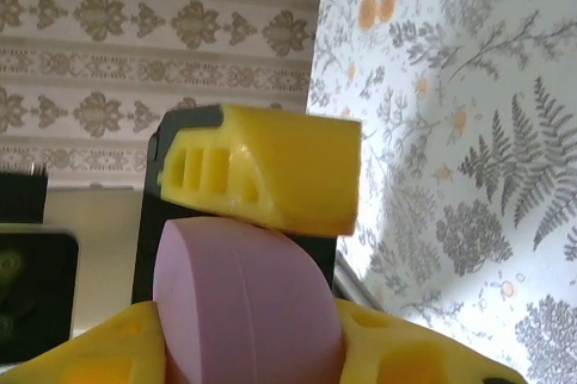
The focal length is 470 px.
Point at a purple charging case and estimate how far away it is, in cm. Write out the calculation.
Location: (238, 283)
Opposite edges: (163, 327), (341, 327)
Size in pixels = 341 − 163 = 178 px
Physical size ≈ 3.0 cm
Depth = focal length × physical size / size in pixels = 470 × 3.0 / 178 = 7.9 cm
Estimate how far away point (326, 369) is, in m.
0.073
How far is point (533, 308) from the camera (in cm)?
27.3
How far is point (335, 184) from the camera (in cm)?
9.5
